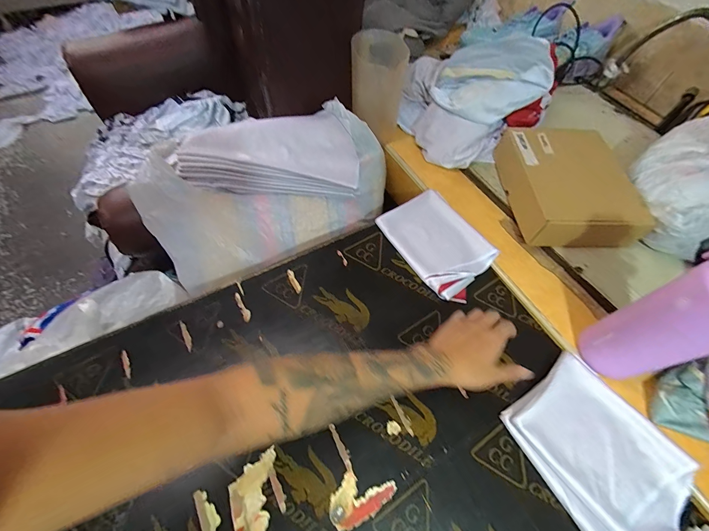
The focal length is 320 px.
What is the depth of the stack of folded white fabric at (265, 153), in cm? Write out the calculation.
Edges: (173, 155), (359, 162)
Actual size ≈ 40.1 cm
Apparent size = √((359 − 173)² + (162 − 155)²) = 186 px
Depth = focal length × actual size / apparent size = 320 × 40.1 / 186 = 69.0 cm
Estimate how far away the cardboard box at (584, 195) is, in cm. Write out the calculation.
Edges: (503, 134), (653, 227)
Actual size ≈ 35.9 cm
Apparent size = √((653 − 503)² + (227 − 134)²) = 176 px
Depth = focal length × actual size / apparent size = 320 × 35.9 / 176 = 65.3 cm
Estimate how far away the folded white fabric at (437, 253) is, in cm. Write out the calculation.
Edges: (376, 218), (464, 302)
Actual size ≈ 24.3 cm
Apparent size = √((464 − 376)² + (302 − 218)²) = 122 px
Depth = focal length × actual size / apparent size = 320 × 24.3 / 122 = 63.7 cm
